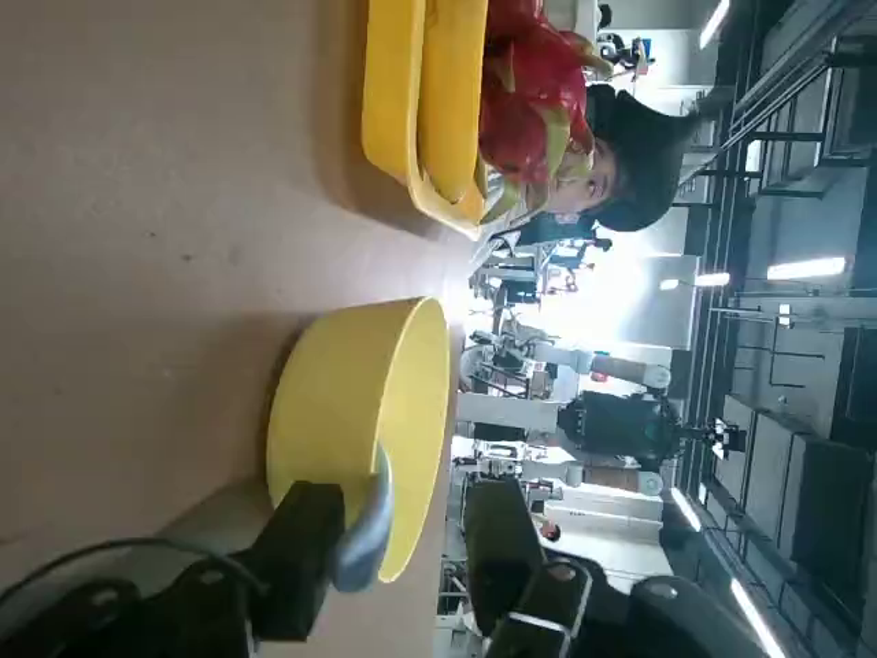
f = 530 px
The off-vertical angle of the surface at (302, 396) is 13°.
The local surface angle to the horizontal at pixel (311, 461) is 77°.
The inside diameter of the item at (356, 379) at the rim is 11.3 centimetres.
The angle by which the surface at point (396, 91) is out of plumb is 33°.
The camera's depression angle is 12°.
